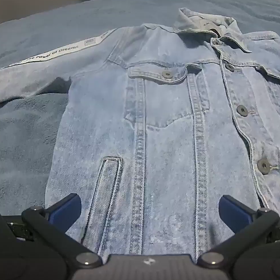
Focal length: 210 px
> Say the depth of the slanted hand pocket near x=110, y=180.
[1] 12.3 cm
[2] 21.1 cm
2
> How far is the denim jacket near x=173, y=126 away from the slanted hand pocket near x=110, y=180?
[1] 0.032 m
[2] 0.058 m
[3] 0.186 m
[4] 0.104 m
4
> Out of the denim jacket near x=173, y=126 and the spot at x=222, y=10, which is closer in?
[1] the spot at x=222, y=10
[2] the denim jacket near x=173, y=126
2
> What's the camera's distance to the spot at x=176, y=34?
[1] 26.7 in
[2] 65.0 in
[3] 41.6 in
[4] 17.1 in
4
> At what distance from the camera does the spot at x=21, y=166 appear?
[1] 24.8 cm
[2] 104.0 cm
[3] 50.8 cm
1
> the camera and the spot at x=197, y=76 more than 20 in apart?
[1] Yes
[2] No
2
